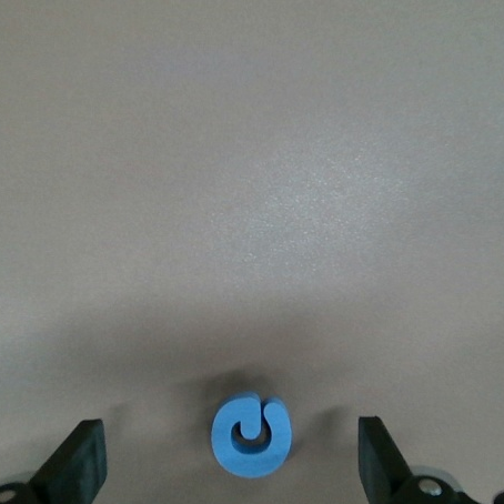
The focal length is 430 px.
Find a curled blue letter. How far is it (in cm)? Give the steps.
Pixel: (248, 461)
Edges: (245, 476), (257, 394)
Span in pixels = sqrt((257 - 245)^2 + (476 - 394)^2) = 83 px
Actual span ≈ 3.0 cm
Depth = focal length * actual span / span in pixels = 430 * 3.0 / 83 = 15.5 cm
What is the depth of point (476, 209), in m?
0.168
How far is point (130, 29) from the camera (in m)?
0.167
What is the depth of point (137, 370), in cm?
16.6
